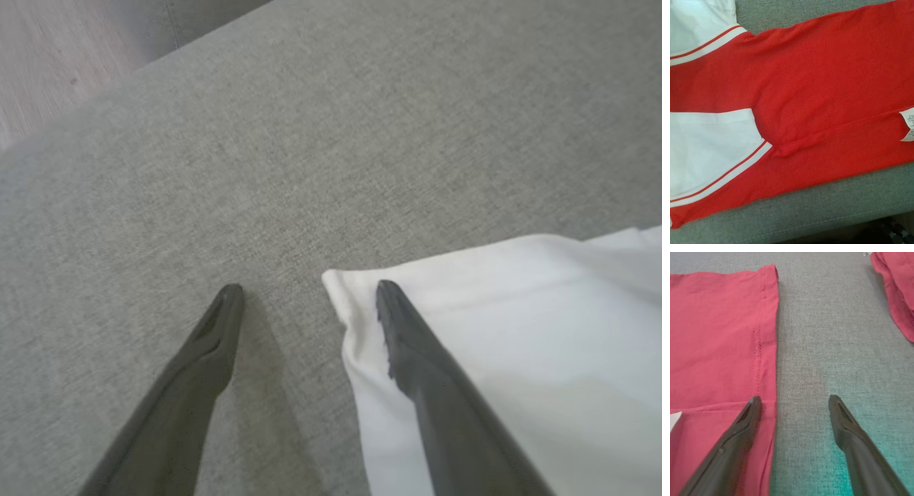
How far back from the lens is point <140, 233>?
Answer: 111 millimetres.
From this vantage point, how far off is point <189, 263>?
Answer: 108 millimetres.
What distance separates point <243, 265> from the camera?
Answer: 107 millimetres.
please estimate depth for point <353, 66>
Answer: 128 millimetres.
distance camera point <318, 157>
Answer: 118 millimetres.
Depth estimate for point <538, 176>, please.
Answer: 111 millimetres.
How far back from the lens is point <139, 203>?
Answer: 114 millimetres.
